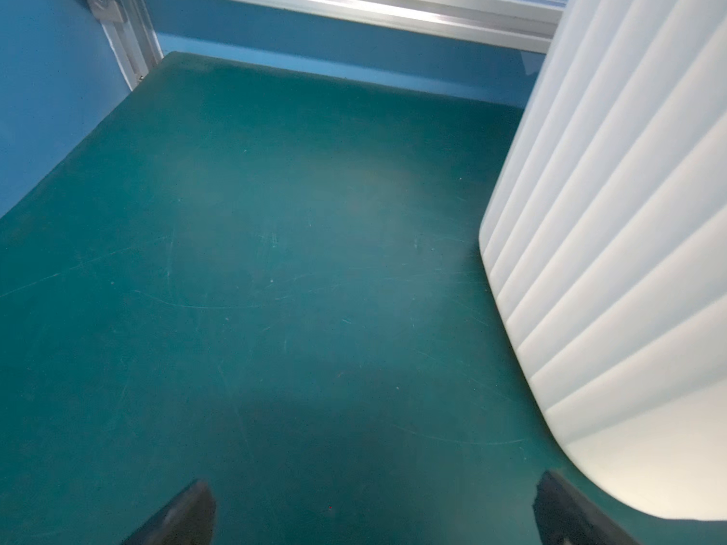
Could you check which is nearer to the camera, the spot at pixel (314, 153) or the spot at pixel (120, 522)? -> the spot at pixel (120, 522)
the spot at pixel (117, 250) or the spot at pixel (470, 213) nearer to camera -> the spot at pixel (117, 250)
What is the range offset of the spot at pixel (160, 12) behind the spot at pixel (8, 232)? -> approx. 11.9 centimeters
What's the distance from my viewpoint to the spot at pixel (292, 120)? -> approx. 29.7 centimeters
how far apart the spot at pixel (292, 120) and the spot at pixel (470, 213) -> approx. 17.5 centimeters
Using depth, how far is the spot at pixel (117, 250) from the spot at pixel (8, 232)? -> approx. 6.7 centimeters
